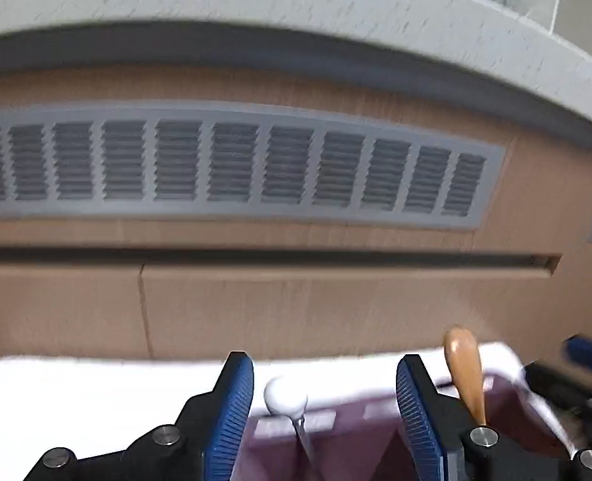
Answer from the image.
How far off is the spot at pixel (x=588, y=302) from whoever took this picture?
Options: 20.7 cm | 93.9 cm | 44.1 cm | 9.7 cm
44.1 cm
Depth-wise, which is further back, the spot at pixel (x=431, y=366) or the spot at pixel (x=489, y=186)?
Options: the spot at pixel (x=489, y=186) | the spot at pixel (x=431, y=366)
the spot at pixel (x=431, y=366)
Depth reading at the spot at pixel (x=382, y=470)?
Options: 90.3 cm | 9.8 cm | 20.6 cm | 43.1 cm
20.6 cm
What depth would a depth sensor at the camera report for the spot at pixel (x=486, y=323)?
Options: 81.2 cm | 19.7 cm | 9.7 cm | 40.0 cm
40.0 cm
